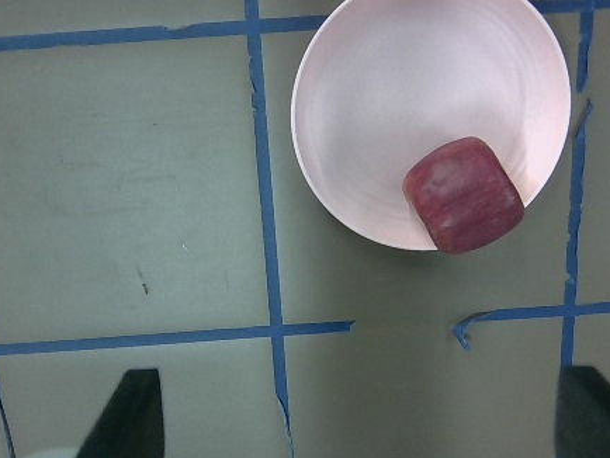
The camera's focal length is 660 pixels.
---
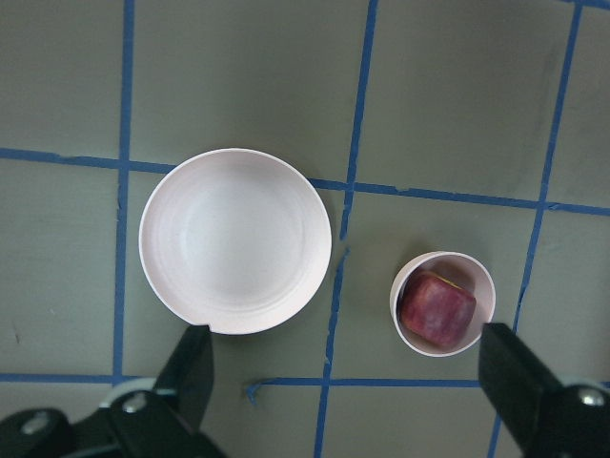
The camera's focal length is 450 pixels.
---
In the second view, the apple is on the right.
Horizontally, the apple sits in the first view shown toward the right.
